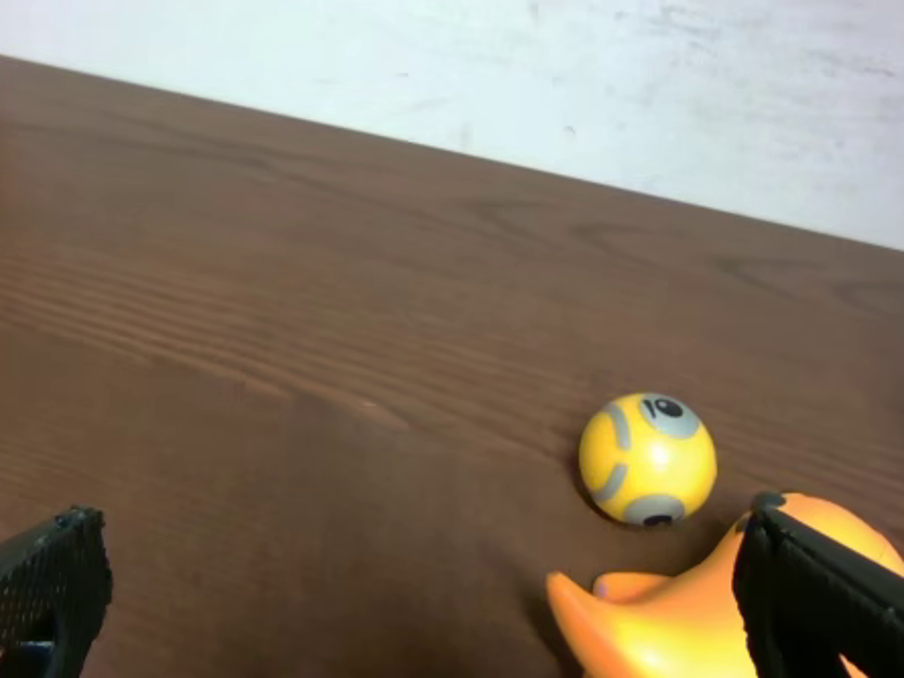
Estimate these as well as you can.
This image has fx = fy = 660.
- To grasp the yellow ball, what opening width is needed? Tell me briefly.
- That'd be about 0.06 metres.
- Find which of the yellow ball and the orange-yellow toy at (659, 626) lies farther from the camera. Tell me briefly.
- The yellow ball, it's more distant.
